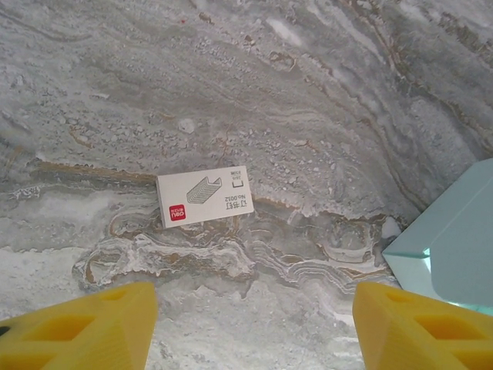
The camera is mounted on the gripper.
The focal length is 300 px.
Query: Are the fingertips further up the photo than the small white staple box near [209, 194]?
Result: No.
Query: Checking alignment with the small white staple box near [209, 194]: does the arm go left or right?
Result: Left.
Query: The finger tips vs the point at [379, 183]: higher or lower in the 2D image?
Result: Lower.
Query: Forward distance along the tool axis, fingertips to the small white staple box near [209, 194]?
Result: 9.2 cm.
